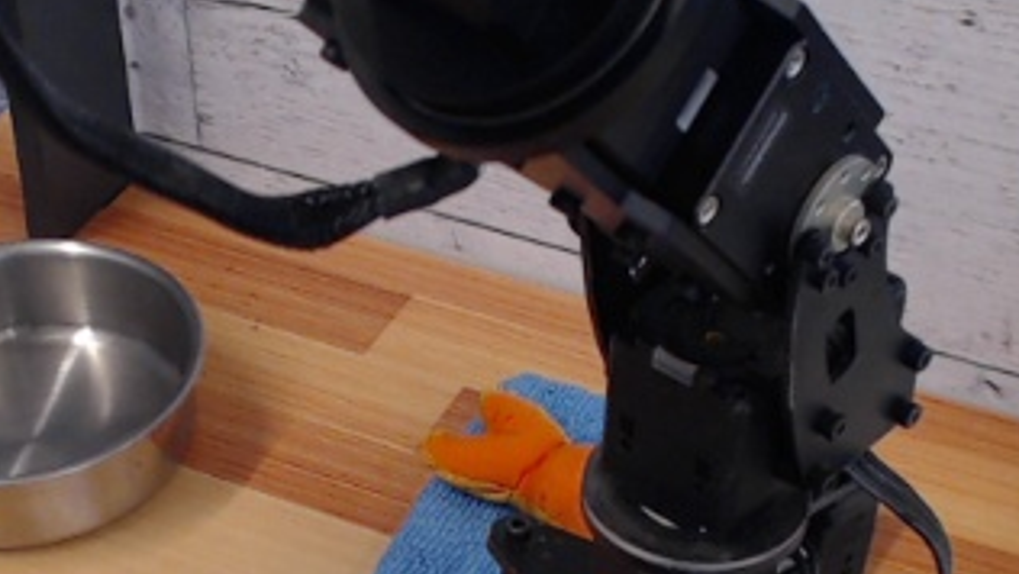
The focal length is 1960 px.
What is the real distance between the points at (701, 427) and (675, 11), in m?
0.104
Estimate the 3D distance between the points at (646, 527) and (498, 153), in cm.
11.2
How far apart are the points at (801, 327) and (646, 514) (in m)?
0.056
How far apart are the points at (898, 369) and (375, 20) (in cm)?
12.9
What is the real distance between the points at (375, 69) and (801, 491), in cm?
12.0
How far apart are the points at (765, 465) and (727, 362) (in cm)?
2.2
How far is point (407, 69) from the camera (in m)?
0.232
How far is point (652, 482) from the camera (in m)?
0.334
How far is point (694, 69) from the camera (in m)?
0.256
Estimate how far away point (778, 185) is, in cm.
27.5
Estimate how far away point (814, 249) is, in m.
0.282
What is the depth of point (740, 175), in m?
0.267
